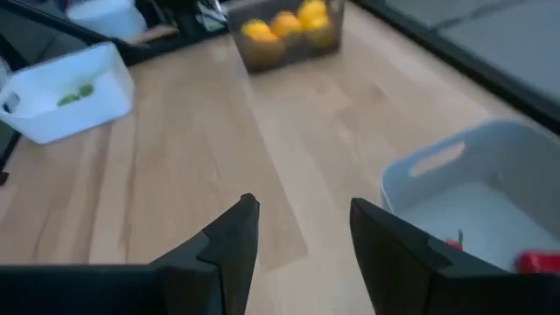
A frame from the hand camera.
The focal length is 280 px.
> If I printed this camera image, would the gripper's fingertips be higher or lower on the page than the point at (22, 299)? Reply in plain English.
In the camera image, the gripper's fingertips appear higher than the point at (22, 299).
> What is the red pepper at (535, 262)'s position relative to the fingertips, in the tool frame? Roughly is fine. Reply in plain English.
Approximately 19cm right, 10cm down and 8cm forward.
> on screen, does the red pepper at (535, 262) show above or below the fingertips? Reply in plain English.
The red pepper at (535, 262) appears below the fingertips in the photo.
